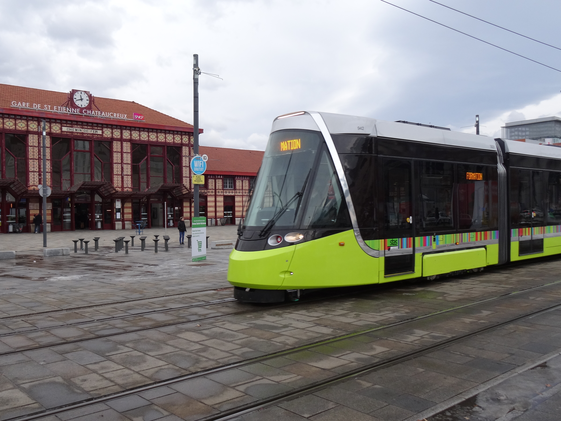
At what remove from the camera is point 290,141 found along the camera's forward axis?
8.52 m

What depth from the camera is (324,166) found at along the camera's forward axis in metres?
8.23

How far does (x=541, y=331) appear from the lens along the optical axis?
647 centimetres

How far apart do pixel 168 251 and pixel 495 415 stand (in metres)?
18.3

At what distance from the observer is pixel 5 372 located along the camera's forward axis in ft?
15.6

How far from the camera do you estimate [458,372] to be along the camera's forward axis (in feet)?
16.0

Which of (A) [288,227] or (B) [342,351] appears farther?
(A) [288,227]

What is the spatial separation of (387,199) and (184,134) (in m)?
37.5

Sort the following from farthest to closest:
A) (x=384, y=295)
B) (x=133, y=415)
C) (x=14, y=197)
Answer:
(x=14, y=197) → (x=384, y=295) → (x=133, y=415)

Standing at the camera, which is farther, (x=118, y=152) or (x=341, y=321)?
(x=118, y=152)

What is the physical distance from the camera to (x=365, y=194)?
342 inches

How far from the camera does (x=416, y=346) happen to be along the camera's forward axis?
5.77 metres

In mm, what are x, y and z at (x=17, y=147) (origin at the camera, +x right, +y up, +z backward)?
(-20203, 4798, -36132)

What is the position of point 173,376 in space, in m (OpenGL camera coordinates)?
(-1.05, -1.63, -4.72)

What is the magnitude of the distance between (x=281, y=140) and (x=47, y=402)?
5826 millimetres

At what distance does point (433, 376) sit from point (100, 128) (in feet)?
129

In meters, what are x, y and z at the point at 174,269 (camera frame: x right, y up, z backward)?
(-3.15, -1.74, -14.25)

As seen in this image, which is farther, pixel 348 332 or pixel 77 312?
pixel 77 312

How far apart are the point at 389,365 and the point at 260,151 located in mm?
52095

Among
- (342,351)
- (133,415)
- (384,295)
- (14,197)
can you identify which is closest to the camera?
(133,415)

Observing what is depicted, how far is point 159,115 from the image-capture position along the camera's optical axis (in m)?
44.5

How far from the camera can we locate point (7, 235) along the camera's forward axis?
108 feet

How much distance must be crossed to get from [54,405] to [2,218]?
120 feet
